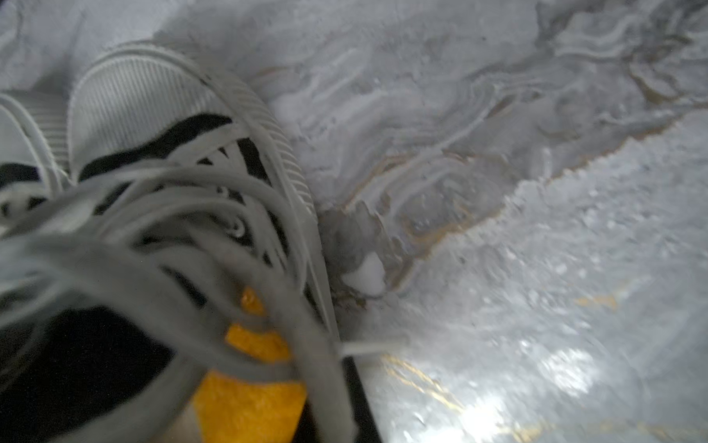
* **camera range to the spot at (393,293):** 127mm.
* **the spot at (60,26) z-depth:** 165mm.
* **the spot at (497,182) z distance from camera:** 120mm.
